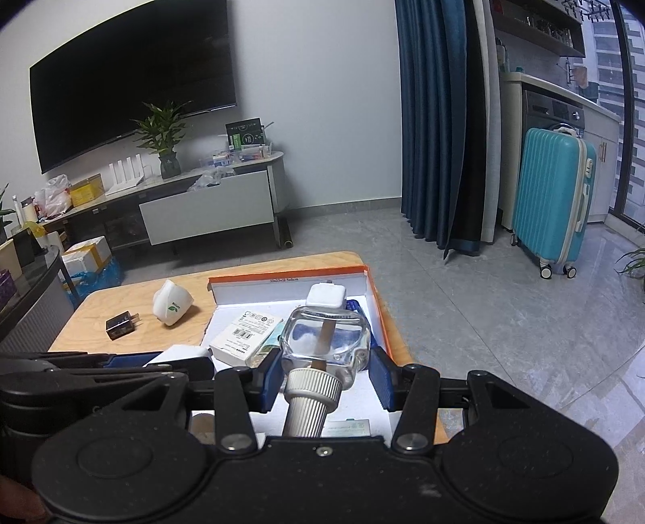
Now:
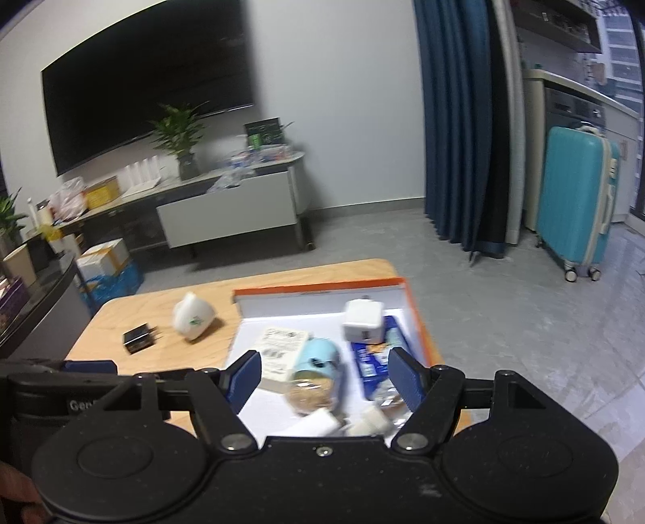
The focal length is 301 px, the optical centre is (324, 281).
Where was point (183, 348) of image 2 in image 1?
[162, 333]
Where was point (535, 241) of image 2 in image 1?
[511, 239]
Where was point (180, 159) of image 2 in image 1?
[162, 157]
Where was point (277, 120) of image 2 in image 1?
[258, 120]
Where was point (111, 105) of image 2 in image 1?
[97, 104]
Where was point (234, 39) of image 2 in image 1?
[218, 39]
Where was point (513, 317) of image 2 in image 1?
[487, 313]
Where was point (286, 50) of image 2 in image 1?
[269, 52]
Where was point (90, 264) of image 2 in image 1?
[73, 261]
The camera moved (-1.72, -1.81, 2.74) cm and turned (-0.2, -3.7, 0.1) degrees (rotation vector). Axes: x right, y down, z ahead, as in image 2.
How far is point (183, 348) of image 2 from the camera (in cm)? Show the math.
Match in image 1: (162, 333)
Lens distortion: too large to triangulate
Depth ≈ 37.7 cm
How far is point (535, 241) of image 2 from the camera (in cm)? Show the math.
Match in image 1: (511, 239)
Lens distortion: too large to triangulate
Depth ≈ 128.7 cm
